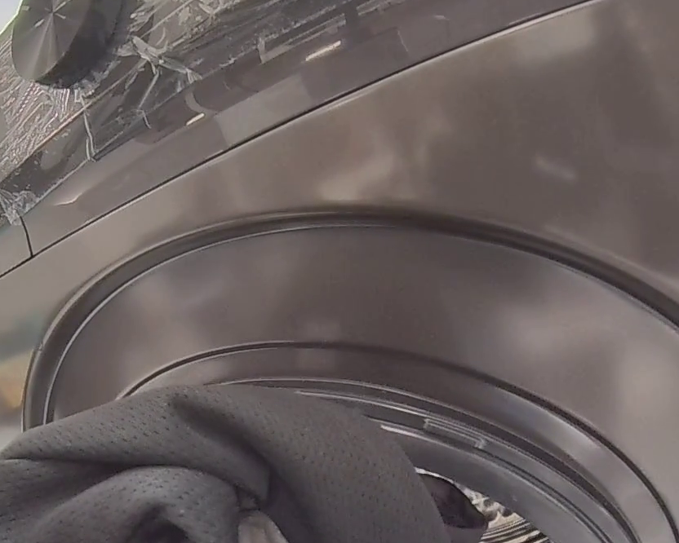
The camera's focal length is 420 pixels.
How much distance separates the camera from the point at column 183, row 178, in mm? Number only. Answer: 142
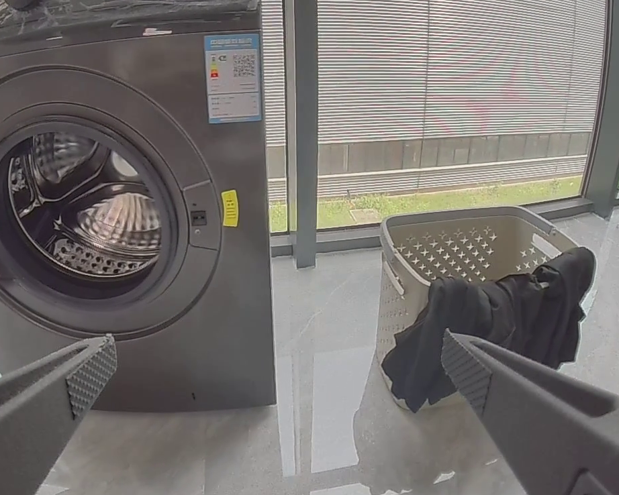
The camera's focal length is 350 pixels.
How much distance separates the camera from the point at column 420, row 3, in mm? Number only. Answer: 948
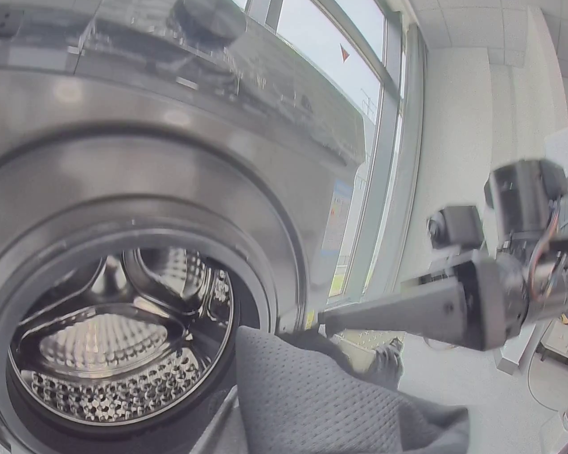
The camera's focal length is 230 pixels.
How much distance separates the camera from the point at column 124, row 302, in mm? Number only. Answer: 377
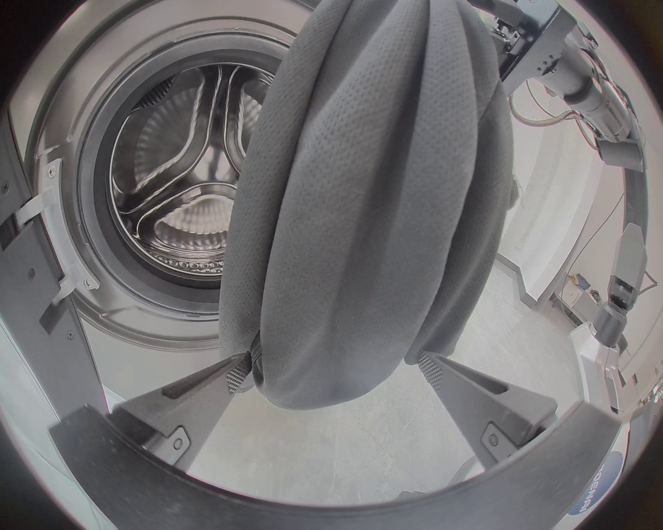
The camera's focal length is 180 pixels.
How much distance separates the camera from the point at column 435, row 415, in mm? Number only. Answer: 410
